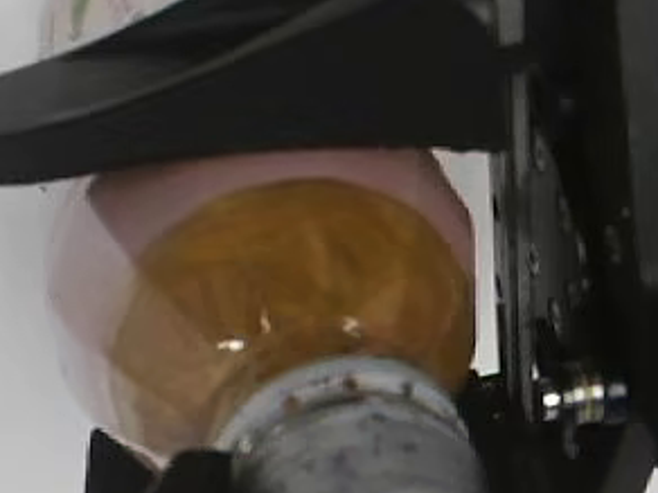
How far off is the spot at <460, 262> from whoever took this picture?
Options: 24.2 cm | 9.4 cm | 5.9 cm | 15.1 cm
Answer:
15.1 cm
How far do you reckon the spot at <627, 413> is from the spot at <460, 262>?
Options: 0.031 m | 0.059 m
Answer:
0.031 m
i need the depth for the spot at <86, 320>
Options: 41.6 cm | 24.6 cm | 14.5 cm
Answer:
14.5 cm
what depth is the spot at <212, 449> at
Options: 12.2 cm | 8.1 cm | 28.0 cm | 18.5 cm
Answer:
12.2 cm
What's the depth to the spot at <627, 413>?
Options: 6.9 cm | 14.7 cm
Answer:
14.7 cm
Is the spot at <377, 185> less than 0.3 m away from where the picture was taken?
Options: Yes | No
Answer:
Yes
